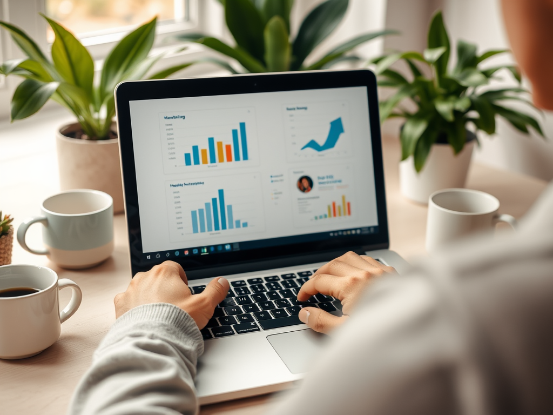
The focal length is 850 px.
What is the true 3D distance from the laptop keyboard at (262, 305) to the white ceramic planter at (90, 165) (centimeters)? Number only. Answer: 34.9
Is the distance from the camera to the laptop keyboard at (262, 305) greater than the distance to the white ceramic planter at (90, 165)? Answer: No
State how much farther from the camera the surface at (438, 165) is than the laptop at (254, 205). Answer in centimeters. Number only. Answer: 22.7
Say the depth of the white mug at (74, 228). Answer in centimeters. Number only. Answer: 101.1
What distance separates the surface at (107, 75) from the white mug at (74, 228) (centimeters)? Number only. Answer: 26.0
Tell me whether the surface at (31, 85) is closer to the camera than the surface at (13, 194). Answer: Yes
